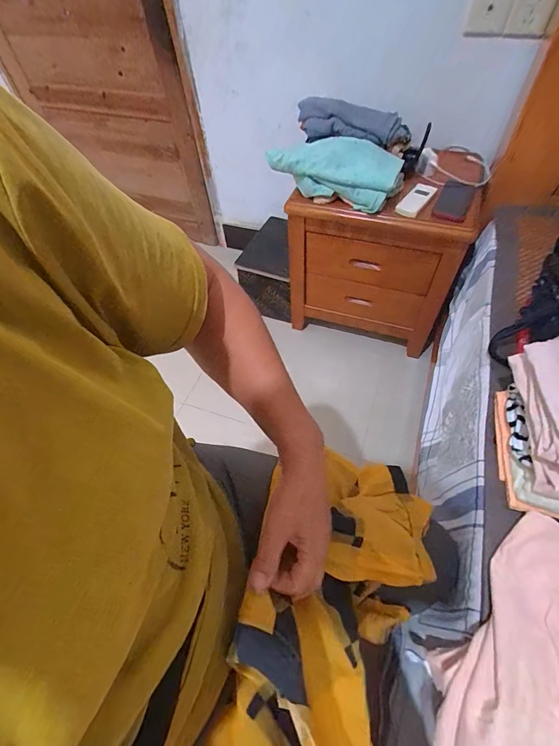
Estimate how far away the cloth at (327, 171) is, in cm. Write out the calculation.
Edges: (266, 153), (400, 188)
Actual span ~ 35.9 cm
Span in the image = sqrt((400 - 266)**2 + (188 - 153)**2) = 138 px
Focal length ~ 340 px
Distance = focal length * actual span / span in the image = 340 * 35.9 / 138 = 88.4 cm
